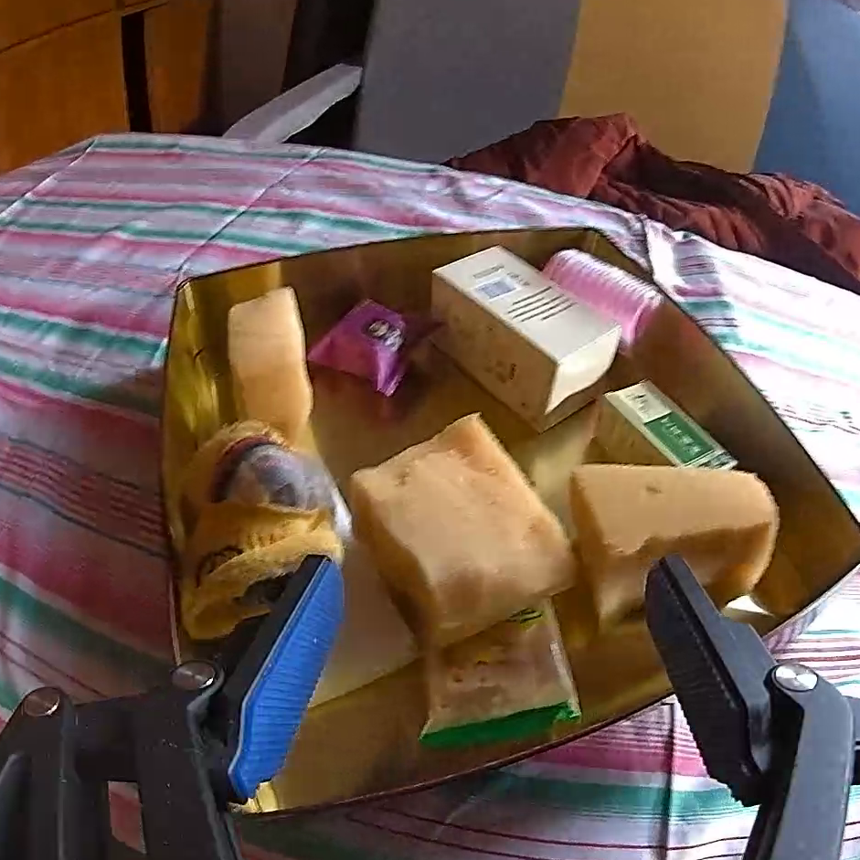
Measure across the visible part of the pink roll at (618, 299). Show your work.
True size ~ 6.6 cm
Endpoints: (566, 250), (647, 327)
Size in the image = sqrt((647 - 566)**2 + (327 - 250)**2) = 112 px
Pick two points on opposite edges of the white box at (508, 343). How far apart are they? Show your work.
True size ~ 7.2 cm
Endpoints: (479, 386), (551, 281)
Size in the image = sqrt((551 - 479)**2 + (386 - 281)**2) = 127 px
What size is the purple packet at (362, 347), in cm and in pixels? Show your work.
True size ~ 4.4 cm
Endpoints: (350, 376), (382, 305)
Size in the image = sqrt((382 - 350)**2 + (376 - 305)**2) = 78 px
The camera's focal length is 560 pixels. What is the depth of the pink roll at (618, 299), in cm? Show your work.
Depth = focal length * true size / size in the image = 560 * 6.6 / 112 = 33.0 cm
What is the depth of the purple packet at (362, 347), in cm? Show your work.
Depth = focal length * true size / size in the image = 560 * 4.4 / 78 = 31.6 cm
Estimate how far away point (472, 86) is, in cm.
91.4
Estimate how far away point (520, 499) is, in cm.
20.1
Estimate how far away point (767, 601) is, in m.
0.24
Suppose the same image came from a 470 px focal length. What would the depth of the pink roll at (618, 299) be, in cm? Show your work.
Depth = focal length * true size / size in the image = 470 * 6.6 / 112 = 27.7 cm
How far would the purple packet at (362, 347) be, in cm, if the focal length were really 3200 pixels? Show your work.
Depth = focal length * true size / size in the image = 3200 * 4.4 / 78 = 180.5 cm
